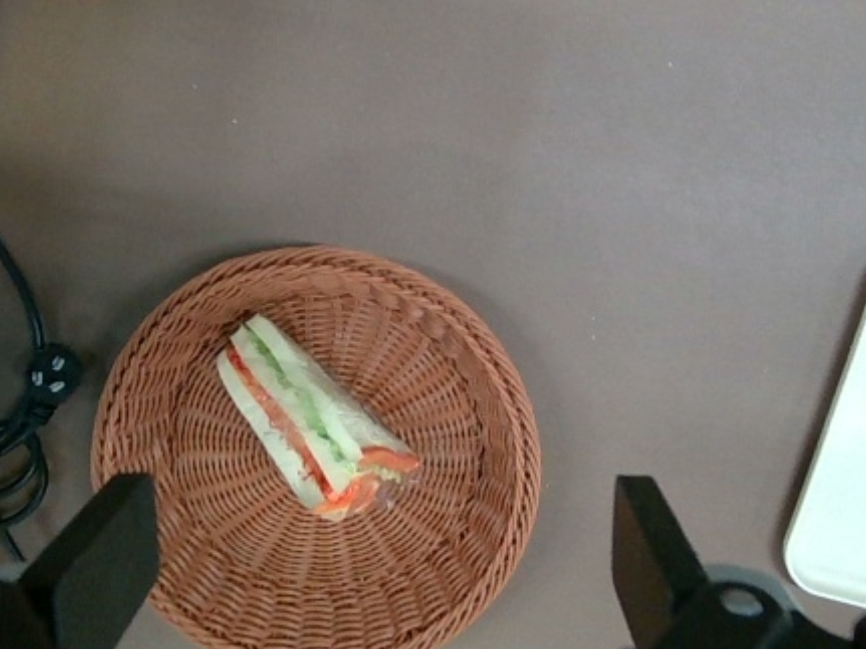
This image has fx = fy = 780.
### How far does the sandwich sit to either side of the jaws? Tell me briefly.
0.066 m to the left, approximately.

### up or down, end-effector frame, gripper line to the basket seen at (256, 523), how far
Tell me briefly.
0.215 m down.

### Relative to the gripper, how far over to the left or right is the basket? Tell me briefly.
About 0.124 m to the left, I think.

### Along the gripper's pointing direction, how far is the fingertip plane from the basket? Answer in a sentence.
The basket is 0.360 m ahead.

